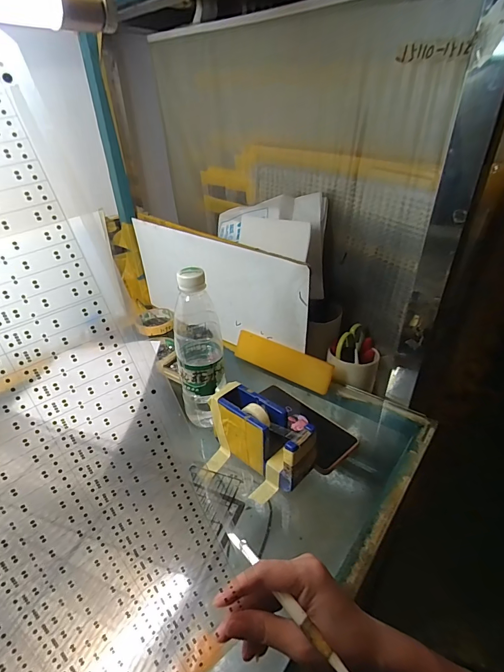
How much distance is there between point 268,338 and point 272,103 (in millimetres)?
395

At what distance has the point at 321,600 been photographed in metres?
0.264

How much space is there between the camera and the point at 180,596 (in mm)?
247

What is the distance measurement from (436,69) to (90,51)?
0.538 meters

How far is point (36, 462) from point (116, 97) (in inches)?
31.17

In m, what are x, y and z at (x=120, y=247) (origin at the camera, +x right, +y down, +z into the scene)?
(-0.291, -0.195, 0.793)

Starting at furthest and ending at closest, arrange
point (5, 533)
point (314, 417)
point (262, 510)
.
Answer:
1. point (262, 510)
2. point (314, 417)
3. point (5, 533)

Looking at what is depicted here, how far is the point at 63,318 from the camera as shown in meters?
0.207

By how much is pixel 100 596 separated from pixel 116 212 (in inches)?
28.14

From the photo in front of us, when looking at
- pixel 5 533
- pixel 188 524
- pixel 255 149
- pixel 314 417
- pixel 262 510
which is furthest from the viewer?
pixel 255 149

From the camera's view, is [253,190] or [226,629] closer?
[226,629]

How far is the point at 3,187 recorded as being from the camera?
0.192 m

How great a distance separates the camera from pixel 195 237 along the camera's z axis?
2.142 ft

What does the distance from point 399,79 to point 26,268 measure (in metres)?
0.509

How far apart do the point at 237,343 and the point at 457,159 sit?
1.410ft

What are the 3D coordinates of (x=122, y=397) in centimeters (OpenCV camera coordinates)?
(-8.3, 3.9, 22.3)

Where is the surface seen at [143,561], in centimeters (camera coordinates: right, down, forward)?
(-7.4, 15.5, 23.5)

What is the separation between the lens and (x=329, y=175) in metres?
0.599

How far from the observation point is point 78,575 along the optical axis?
21.1cm

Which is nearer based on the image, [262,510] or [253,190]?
[262,510]

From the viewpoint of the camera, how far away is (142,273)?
81.8cm

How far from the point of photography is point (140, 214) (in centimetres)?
76.7

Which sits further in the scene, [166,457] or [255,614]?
[255,614]
